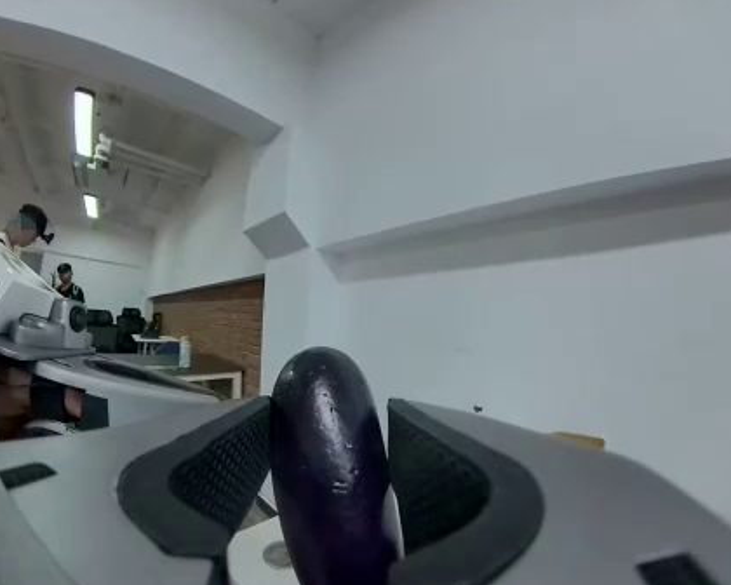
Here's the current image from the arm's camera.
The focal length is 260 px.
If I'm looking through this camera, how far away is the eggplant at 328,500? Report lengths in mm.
88 millimetres
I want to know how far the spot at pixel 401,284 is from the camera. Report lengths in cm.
112.7 centimetres
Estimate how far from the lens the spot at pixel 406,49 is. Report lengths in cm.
98.2 centimetres
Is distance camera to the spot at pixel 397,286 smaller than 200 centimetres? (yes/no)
Yes
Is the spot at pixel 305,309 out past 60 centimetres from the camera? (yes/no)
Yes
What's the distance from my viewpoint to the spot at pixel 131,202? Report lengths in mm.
3704 millimetres
